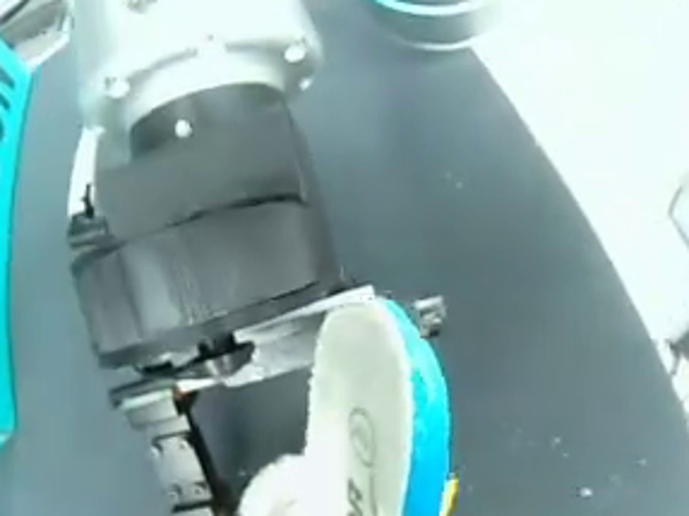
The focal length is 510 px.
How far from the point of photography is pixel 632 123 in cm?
116.0

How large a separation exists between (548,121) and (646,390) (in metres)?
1.127

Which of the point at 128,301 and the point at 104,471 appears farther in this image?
the point at 104,471

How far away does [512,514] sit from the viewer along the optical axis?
0.201m

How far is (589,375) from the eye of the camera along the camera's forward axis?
22.3cm

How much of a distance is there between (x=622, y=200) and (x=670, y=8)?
0.981 metres

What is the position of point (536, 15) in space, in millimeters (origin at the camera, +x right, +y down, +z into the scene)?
(570, -793, 1395)

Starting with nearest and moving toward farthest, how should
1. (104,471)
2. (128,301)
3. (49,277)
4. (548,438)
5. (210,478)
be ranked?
(128,301)
(210,478)
(548,438)
(104,471)
(49,277)

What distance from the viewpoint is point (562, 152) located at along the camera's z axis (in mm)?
1144

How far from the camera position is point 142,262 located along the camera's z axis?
0.453 feet

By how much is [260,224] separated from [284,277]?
1.7cm

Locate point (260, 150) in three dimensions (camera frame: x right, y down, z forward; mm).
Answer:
(-25, -33, 149)

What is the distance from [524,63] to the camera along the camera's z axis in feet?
4.267

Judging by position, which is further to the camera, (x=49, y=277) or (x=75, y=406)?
(x=49, y=277)

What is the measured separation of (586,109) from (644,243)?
1.498 ft

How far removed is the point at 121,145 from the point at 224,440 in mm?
152

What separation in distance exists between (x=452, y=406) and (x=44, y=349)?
10.01 inches

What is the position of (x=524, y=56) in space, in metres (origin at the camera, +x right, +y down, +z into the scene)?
(0.491, -0.598, 1.315)

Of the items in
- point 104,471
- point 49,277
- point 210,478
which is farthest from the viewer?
point 49,277

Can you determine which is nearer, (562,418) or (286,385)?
(562,418)

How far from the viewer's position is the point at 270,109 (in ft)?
0.515

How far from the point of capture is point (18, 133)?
0.387 metres

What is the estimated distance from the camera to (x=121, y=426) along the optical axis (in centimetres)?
25.3
